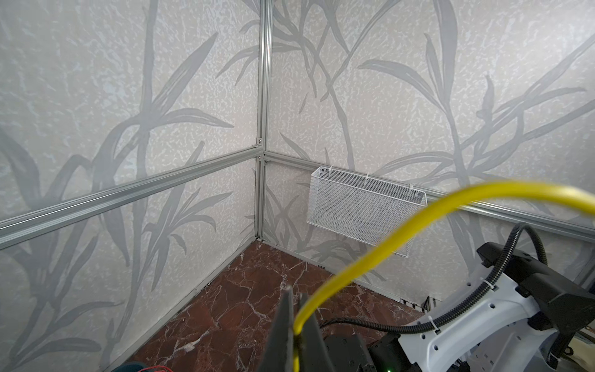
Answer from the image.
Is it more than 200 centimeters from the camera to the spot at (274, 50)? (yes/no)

No

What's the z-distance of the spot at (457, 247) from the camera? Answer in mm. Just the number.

676

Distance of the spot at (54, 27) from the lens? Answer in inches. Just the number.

12.2

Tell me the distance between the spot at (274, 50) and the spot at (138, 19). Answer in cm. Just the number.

43.1

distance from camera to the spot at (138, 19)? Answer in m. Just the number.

0.400

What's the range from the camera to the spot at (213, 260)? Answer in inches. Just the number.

30.7

